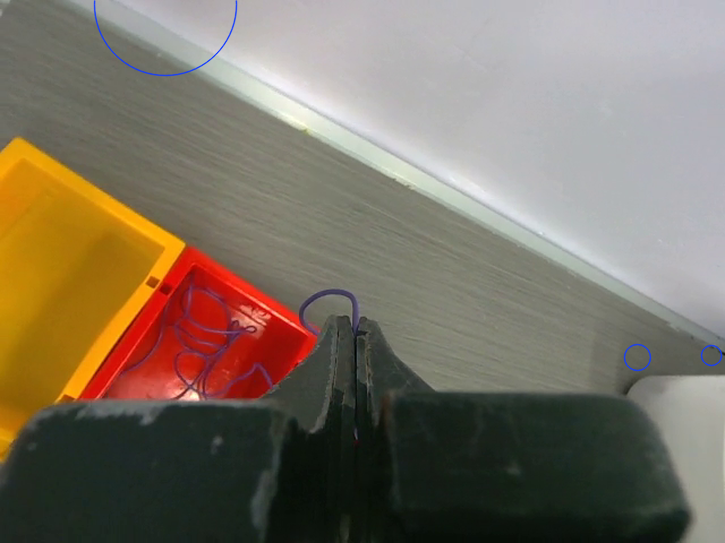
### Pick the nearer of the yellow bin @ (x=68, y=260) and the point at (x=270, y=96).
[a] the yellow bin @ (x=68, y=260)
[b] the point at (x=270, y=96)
[a] the yellow bin @ (x=68, y=260)

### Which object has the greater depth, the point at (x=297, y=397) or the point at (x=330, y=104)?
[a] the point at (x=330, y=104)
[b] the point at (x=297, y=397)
[a] the point at (x=330, y=104)

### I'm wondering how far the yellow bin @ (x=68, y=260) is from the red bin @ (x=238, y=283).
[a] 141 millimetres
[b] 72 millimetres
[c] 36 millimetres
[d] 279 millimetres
[a] 141 millimetres

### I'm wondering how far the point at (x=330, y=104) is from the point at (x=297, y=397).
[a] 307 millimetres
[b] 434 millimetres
[b] 434 millimetres

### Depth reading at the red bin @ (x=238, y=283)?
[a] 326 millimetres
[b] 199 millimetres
[a] 326 millimetres

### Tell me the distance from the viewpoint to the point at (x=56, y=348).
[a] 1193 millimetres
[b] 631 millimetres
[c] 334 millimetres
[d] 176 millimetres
[c] 334 millimetres

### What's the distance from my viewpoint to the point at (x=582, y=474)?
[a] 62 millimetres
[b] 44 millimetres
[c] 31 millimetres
[c] 31 millimetres

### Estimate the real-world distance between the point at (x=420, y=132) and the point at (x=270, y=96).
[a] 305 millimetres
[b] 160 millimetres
[b] 160 millimetres

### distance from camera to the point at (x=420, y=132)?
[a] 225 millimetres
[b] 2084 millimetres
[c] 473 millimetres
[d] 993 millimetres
[c] 473 millimetres

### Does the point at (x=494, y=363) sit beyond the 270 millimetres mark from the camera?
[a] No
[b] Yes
[b] Yes

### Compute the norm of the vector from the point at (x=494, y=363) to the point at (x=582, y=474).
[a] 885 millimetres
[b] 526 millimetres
[b] 526 millimetres

